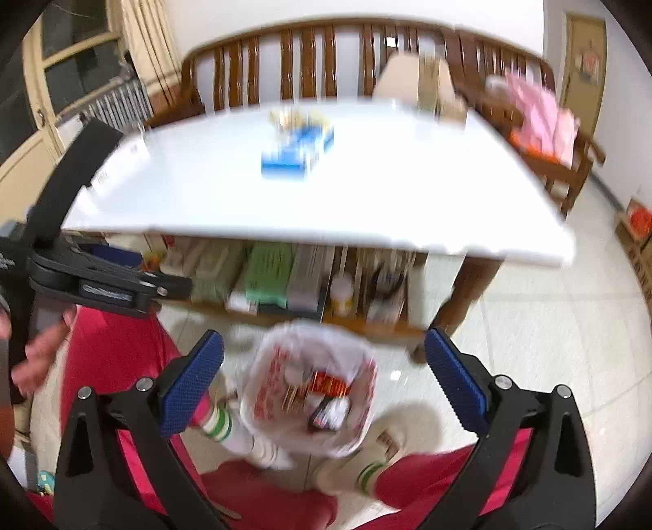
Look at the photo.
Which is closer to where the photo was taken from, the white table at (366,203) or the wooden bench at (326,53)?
white table
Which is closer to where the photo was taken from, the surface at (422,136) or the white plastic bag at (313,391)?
surface at (422,136)
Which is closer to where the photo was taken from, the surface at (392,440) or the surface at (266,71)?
surface at (392,440)
